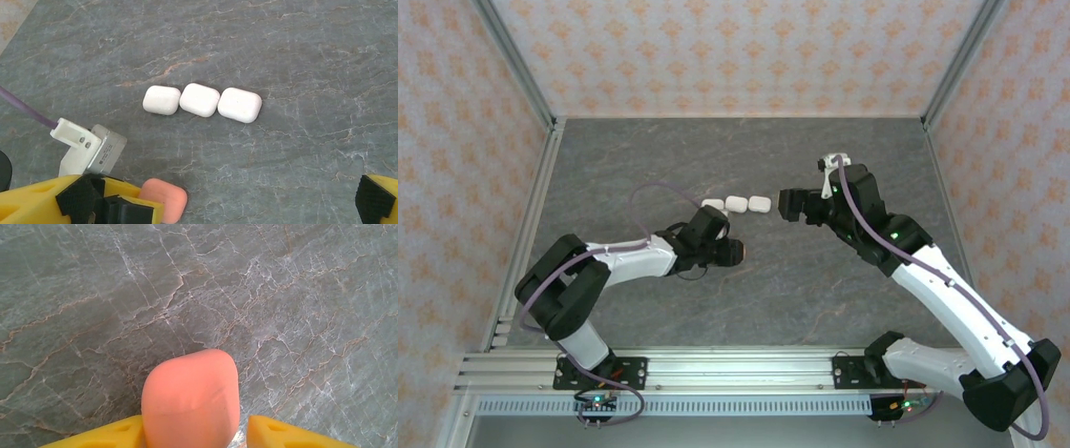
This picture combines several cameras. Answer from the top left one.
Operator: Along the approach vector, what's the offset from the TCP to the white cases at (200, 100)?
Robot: About 10.9 inches along the axis.
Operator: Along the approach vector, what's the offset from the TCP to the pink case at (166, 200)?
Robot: About 6.5 inches along the axis.
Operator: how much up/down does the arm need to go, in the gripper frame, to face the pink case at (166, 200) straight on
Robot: It's 7.7 inches down.
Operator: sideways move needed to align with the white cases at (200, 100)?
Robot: 1.3 inches to the left, approximately.
